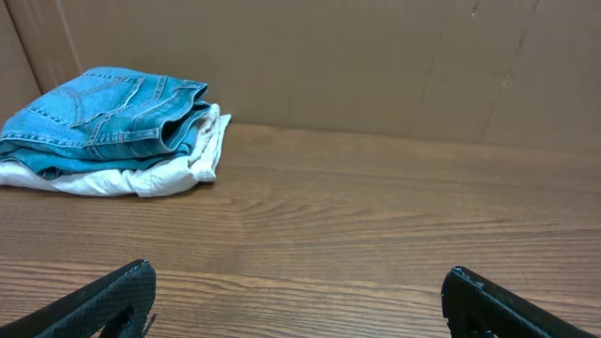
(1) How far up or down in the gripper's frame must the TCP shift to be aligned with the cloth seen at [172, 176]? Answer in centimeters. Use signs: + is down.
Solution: 10
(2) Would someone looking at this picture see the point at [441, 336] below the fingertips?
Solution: yes
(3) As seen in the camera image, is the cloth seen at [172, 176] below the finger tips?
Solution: no
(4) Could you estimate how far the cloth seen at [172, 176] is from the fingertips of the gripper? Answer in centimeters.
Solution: 32
